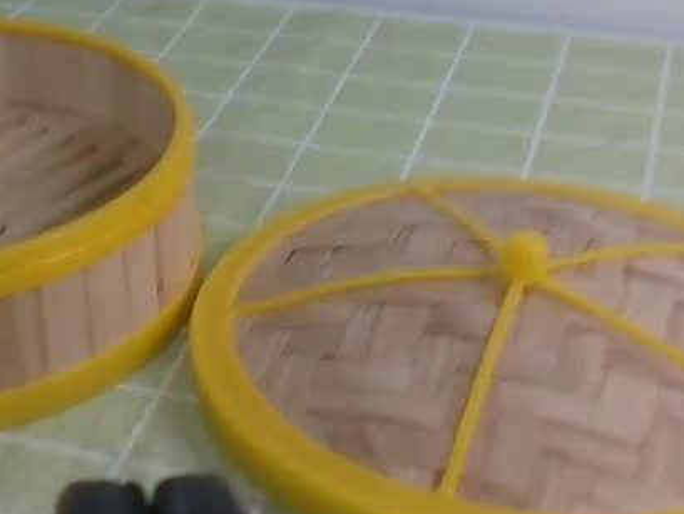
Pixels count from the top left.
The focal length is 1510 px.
sensor-to-pixel (627, 385) distance - 50.3 cm.
depth of pixel (541, 417) - 48.9 cm.
camera-to-pixel (189, 126) distance - 57.3 cm.
depth reading for pixel (442, 245) - 56.5 cm.
